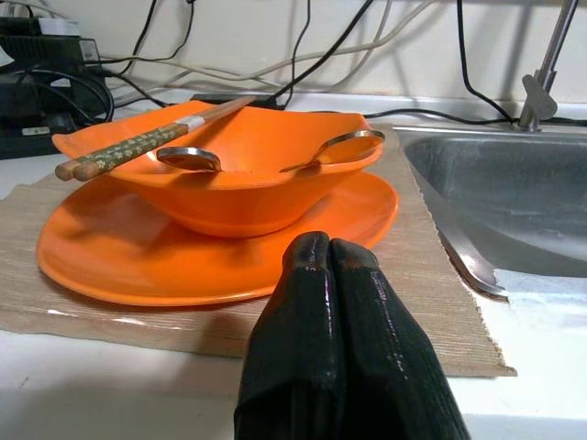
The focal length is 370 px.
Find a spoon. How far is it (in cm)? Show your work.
Pixel: (188, 159)
Edge pixels: (187, 170), (188, 146)
Span in the image = √((188 − 187)² + (170 − 146)²) = 24 px
True span ≈ 1.1 cm
Depth = focal length × true span ÷ span in the image = 370 × 1.1 ÷ 24 = 17.0 cm
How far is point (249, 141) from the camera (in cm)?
32.0
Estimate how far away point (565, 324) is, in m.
0.178
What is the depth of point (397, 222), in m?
0.264
